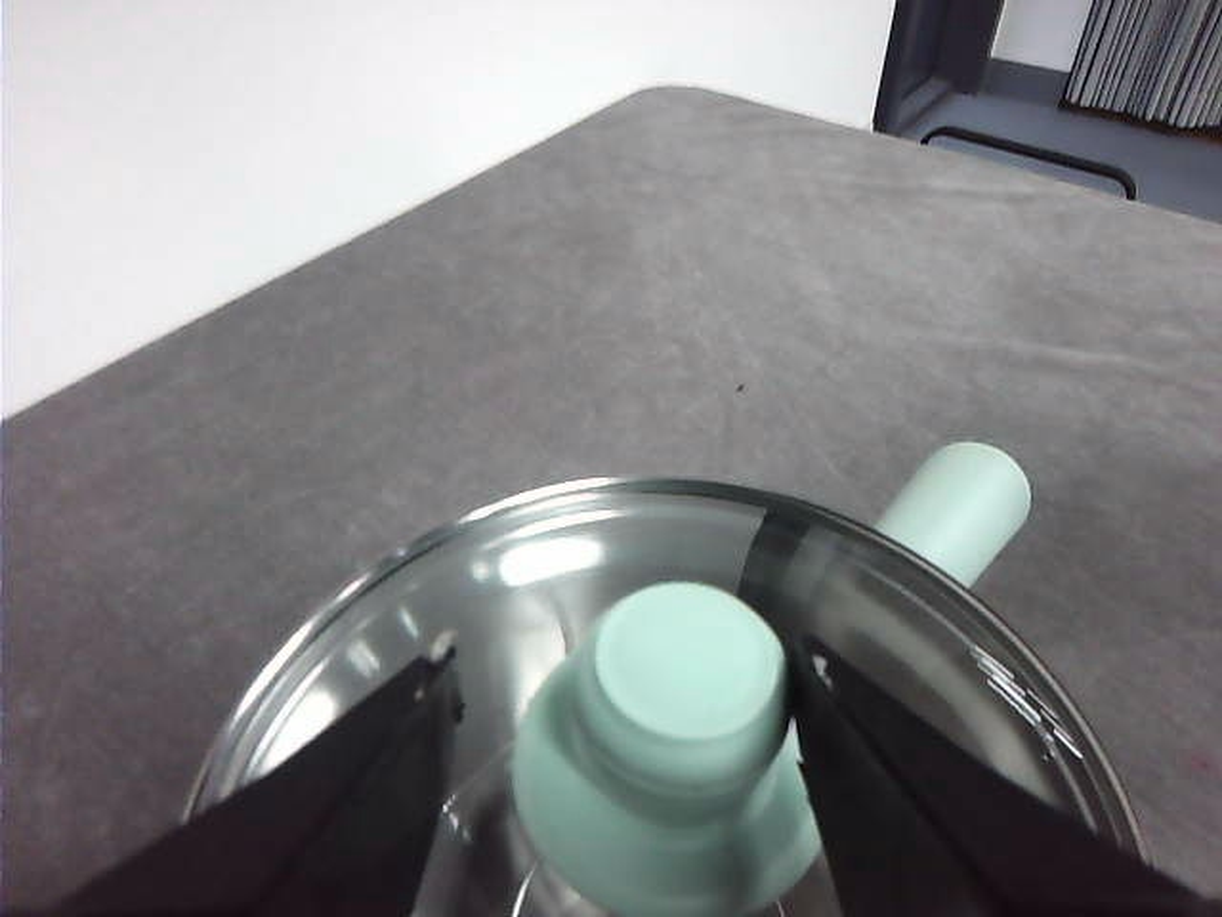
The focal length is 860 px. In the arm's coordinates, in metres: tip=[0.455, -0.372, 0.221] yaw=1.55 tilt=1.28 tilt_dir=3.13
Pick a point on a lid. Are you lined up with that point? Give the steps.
Lid: pixel (520, 577)
Spot straight below the gripper: (632, 667)
Gap right in the image ≈ -0.026 m
Gap up in the image ≈ 0.060 m
Image right, in the arm's axes = (cos(yaw), sin(yaw)) = (cos(1.55), sin(1.55)) = (0.021, 1.000)
Image up, in the arm's axes = (-sin(yaw), cos(yaw)) = (-1.000, 0.021)
Move = gap right × image right + gap up × image up = -0.026 × (0.021, 1.000) + 0.060 × (-1.000, 0.021) = (-0.061, -0.025) m
Target = tip + move = (0.455, -0.372) + (-0.061, -0.025) = (0.394, -0.397) m
Length of the move = √((-0.061)² + (-0.025)²) = 0.066 m
Lined up (within 0.02 m)? 0.066 ≥ 0.02, so no
